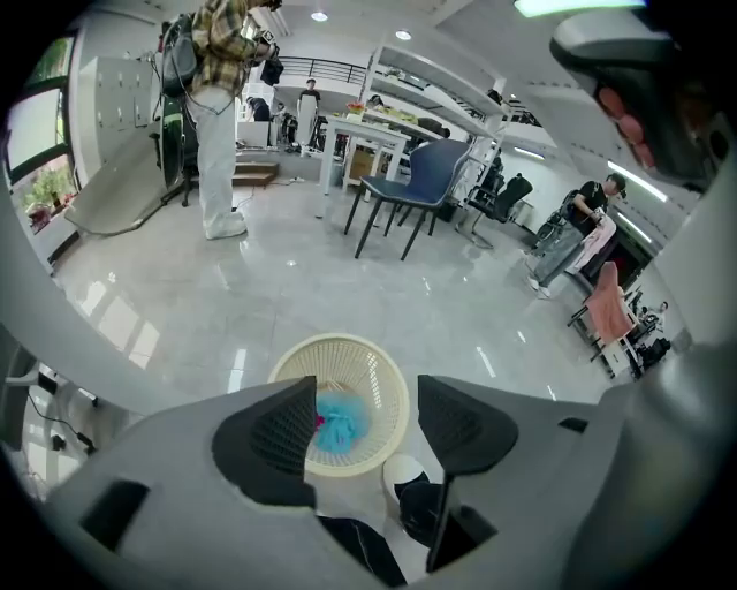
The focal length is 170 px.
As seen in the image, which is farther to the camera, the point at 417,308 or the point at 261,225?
the point at 261,225

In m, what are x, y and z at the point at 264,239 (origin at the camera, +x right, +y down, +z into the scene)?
(-0.659, -0.335, 0.980)

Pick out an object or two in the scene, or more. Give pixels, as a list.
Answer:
- wad [337, 424]
- bin [389, 375]

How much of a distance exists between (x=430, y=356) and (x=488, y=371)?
0.340 meters

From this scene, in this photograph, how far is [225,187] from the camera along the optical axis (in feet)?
2.251

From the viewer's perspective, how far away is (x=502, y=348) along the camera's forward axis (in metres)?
0.834

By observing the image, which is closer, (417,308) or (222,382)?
(222,382)

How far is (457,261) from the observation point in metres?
1.448

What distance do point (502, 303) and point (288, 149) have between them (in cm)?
387.1

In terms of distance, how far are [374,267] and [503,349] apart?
0.907 m

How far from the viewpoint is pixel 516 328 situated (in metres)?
1.002

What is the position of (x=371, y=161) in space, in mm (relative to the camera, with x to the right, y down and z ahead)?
(33, -1580, 1824)

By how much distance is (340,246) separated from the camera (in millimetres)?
1111

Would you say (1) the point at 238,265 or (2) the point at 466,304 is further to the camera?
(2) the point at 466,304

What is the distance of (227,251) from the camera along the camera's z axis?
2.696 feet

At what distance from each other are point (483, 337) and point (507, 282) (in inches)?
40.29

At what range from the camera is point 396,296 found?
0.906m

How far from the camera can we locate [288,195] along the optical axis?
62.52 inches
